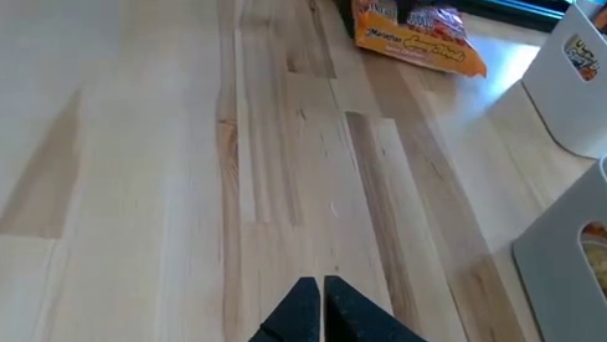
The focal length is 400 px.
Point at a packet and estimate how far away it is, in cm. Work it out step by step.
Position in the image: (428, 41)
Opposite edges: (354, 18), (469, 43)
Size in pixels = sqrt((469 - 354)^2 + (43 - 18)^2) = 118 px
Real size: about 11.0 cm
Depth = focal length * real size / size in pixels = 400 * 11.0 / 118 = 37.3 cm
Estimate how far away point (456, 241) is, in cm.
27.9
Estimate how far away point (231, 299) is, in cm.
21.3
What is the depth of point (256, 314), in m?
0.21
